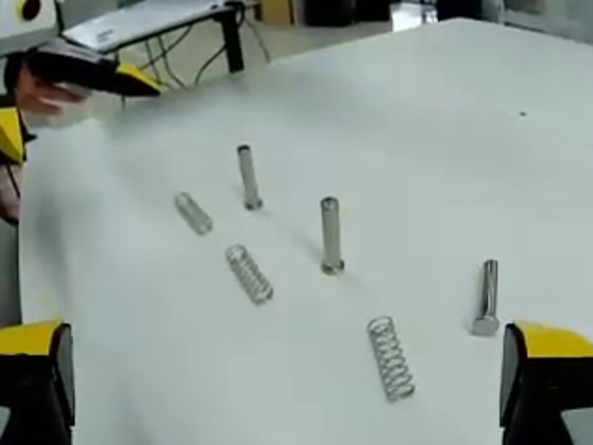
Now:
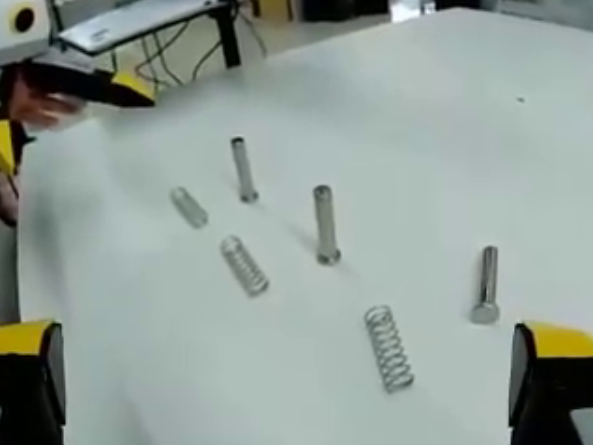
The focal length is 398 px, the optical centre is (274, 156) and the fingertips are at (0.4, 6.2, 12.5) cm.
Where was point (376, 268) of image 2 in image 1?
[380, 278]
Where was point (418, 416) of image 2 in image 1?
[416, 425]
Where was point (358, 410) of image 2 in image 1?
[357, 419]
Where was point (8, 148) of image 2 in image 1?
[16, 135]
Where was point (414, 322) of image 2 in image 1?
[417, 332]
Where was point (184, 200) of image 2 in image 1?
[188, 206]
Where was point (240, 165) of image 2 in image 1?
[245, 173]
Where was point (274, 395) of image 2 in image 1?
[278, 402]
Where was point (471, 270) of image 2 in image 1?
[472, 283]
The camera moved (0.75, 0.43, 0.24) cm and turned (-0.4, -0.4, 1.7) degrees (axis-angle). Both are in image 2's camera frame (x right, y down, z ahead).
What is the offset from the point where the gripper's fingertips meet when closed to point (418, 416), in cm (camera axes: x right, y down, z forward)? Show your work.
In image 1: (416, 425)
Lens distortion: too large to triangulate
Depth ≈ 15.5 cm
Right of the camera ≈ 7.1 cm
Down from the camera ≈ 12.7 cm
Offset = (right, down, depth) - fingertips = (7.1, 12.7, 15.5) - (0.4, 6.2, 12.5) = (6.7, 6.5, 3.0) cm
Would the fingertips close on that exact spot? no
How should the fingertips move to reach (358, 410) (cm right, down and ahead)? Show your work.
In image 1: (357, 419)
Lens distortion: too large to triangulate
Depth ≈ 16.5 cm
Right of the camera ≈ 4.2 cm
Down from the camera ≈ 12.6 cm
Offset = (right, down, depth) - fingertips = (4.2, 12.6, 16.5) - (0.4, 6.2, 12.5) = (3.8, 6.4, 4.0) cm
Would the fingertips close on that exact spot? no
